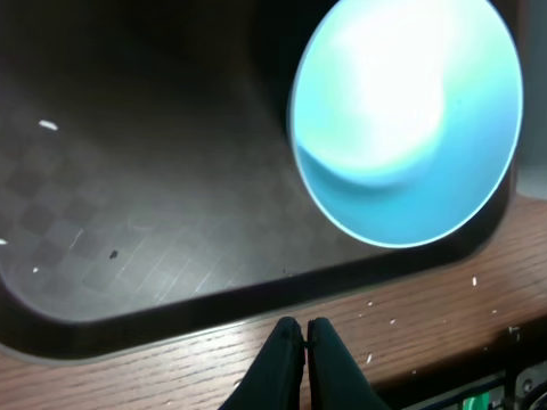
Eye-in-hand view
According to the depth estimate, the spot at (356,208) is 19.3 centimeters from the camera.
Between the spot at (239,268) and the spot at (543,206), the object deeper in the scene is the spot at (543,206).
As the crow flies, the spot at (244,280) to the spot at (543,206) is 22.4 centimeters.
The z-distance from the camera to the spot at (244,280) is 20.6 centimeters.
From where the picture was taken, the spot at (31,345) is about 17.5 centimeters away.
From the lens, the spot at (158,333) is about 19.1 centimeters away.
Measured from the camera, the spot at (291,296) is 20.8 centimeters away.
